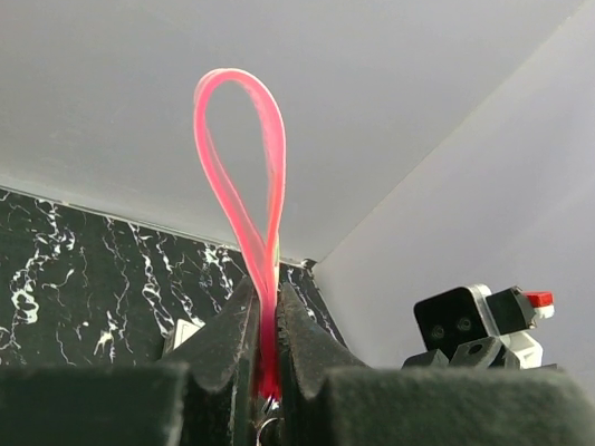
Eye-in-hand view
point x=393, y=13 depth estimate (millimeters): 628
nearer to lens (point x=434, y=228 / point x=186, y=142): point x=186, y=142
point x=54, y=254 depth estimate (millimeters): 501
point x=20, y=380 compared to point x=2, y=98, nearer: point x=20, y=380
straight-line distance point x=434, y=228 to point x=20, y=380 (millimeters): 808
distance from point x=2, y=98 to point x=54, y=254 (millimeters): 190
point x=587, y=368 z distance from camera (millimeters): 583
